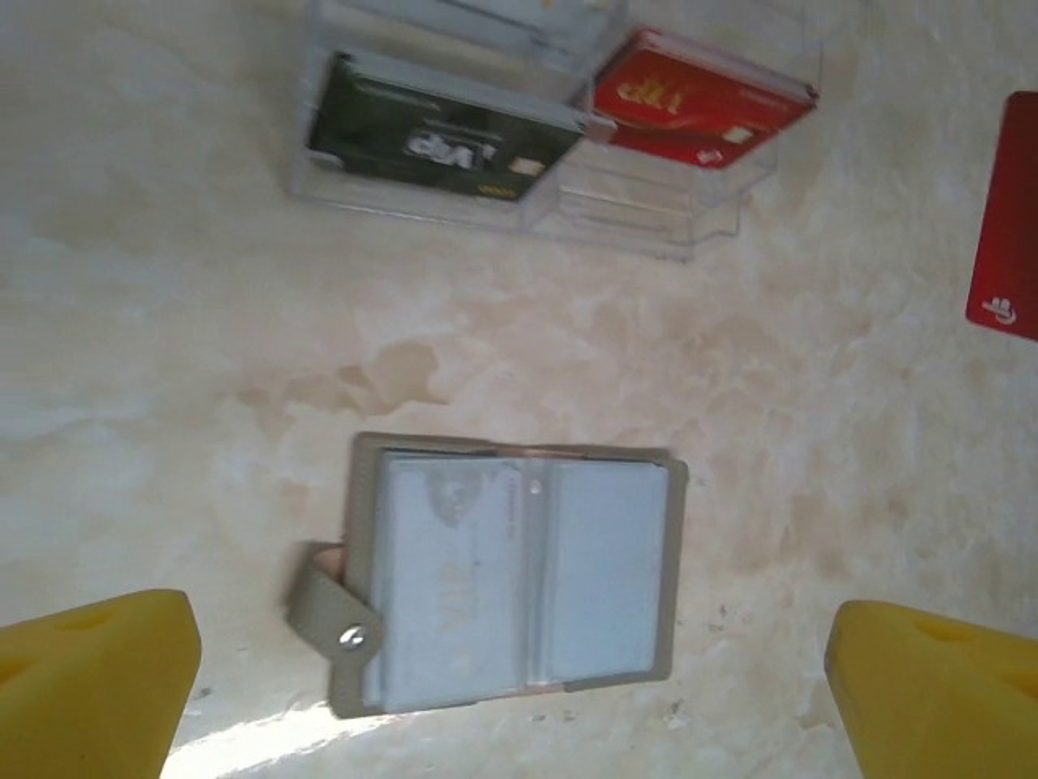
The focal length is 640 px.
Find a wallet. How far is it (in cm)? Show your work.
Pixel: (495, 568)
Edge pixels: (478, 700), (493, 444)
Size in pixels = √((493 - 478)² + (700 - 444)²) = 256 px
True size ≈ 10.2 cm
Distance = focal length · true size / size in pixels = 640 · 10.2 / 256 = 25.5 cm
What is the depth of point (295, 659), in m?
0.229
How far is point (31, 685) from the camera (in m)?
0.065
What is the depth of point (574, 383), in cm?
28.8
